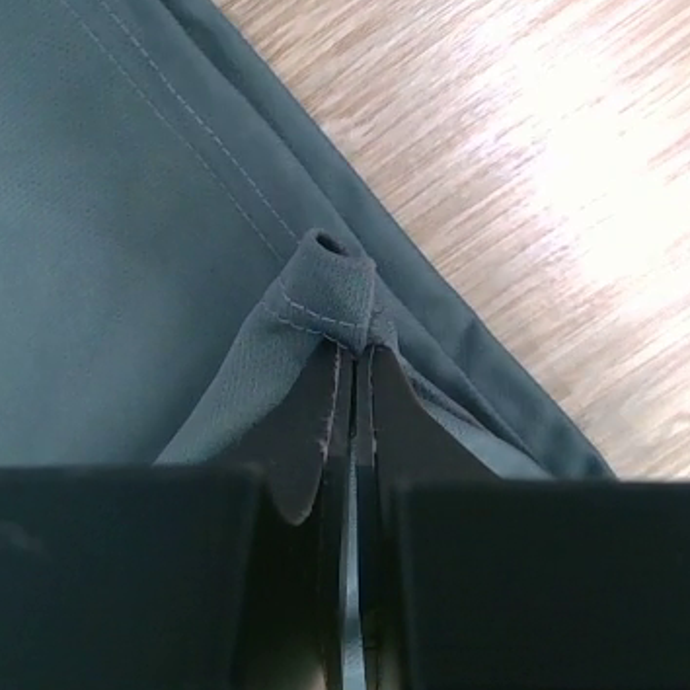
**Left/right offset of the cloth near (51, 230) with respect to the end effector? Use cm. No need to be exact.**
left 7 centimeters

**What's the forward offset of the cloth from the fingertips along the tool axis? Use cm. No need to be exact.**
4 centimeters

